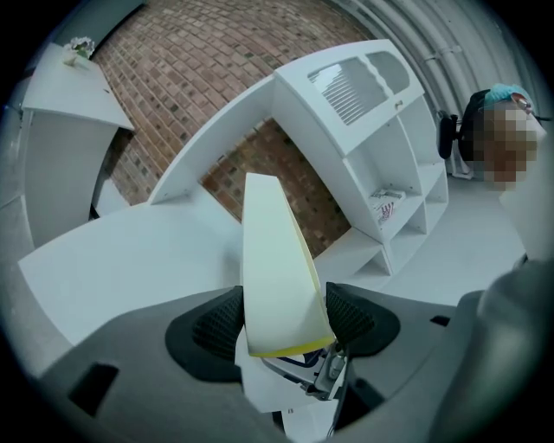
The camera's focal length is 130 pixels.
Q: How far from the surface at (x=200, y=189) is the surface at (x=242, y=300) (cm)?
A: 56.1 centimeters
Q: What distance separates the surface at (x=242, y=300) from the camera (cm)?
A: 8.2 centimeters
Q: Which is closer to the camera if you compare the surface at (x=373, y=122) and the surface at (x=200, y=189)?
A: the surface at (x=373, y=122)
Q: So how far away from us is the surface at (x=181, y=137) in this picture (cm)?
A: 47.6 centimeters
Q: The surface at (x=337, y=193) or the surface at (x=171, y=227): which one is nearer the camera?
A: the surface at (x=171, y=227)
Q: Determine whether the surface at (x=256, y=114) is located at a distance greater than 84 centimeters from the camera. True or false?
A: false
